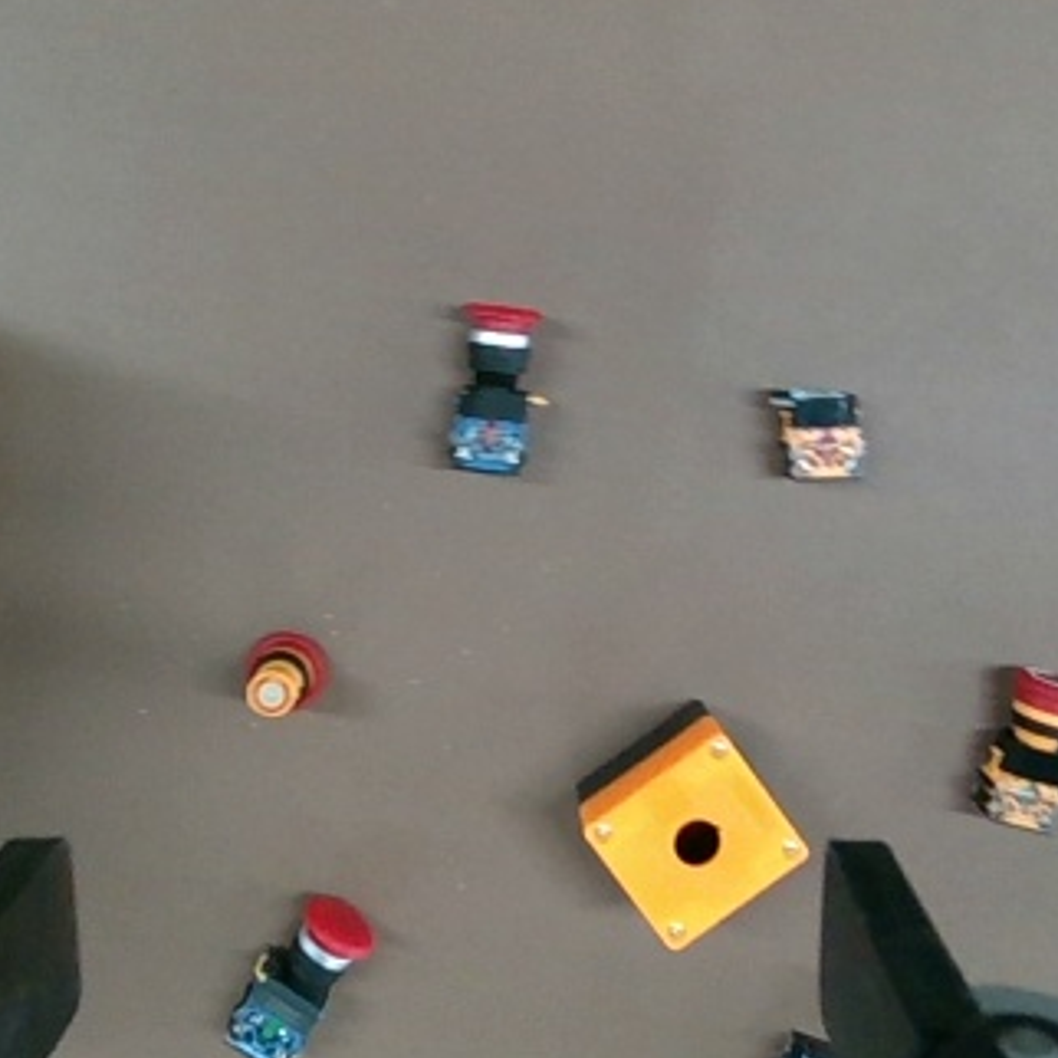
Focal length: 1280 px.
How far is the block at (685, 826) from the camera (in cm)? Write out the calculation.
True size ≈ 7.8 cm
Opposite edges: (615, 879), (755, 776)
Apparent size = √((755 − 615)² + (879 − 776)²) = 174 px
Depth = focal length × true size ÷ apparent size = 1280 × 7.8 ÷ 174 = 57.4 cm
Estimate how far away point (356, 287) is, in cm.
61.5
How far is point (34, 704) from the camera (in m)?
0.618
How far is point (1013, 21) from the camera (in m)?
0.625
